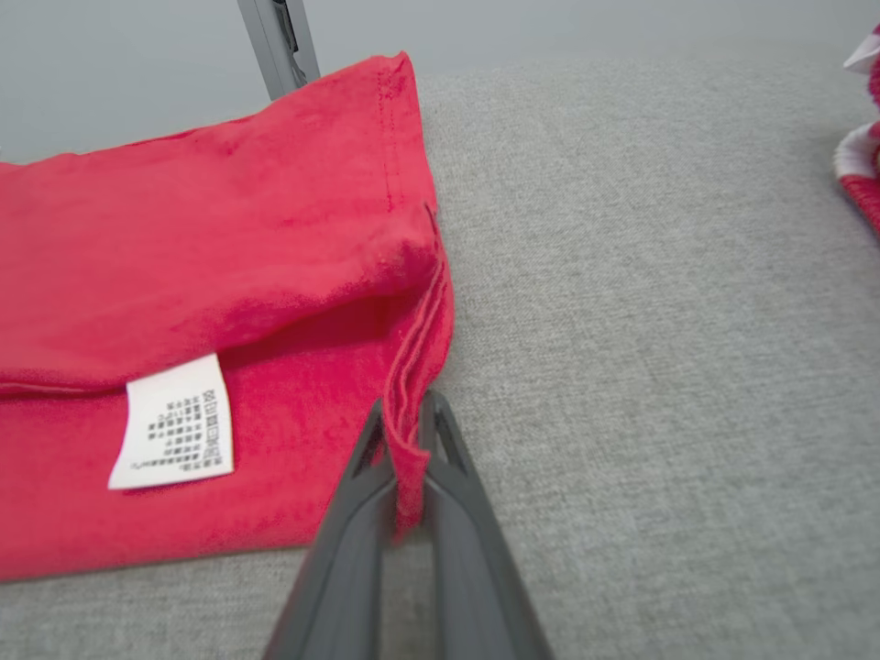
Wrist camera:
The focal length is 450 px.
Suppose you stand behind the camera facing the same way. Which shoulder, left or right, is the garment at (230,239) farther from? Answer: right
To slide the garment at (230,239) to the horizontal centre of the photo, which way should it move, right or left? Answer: right
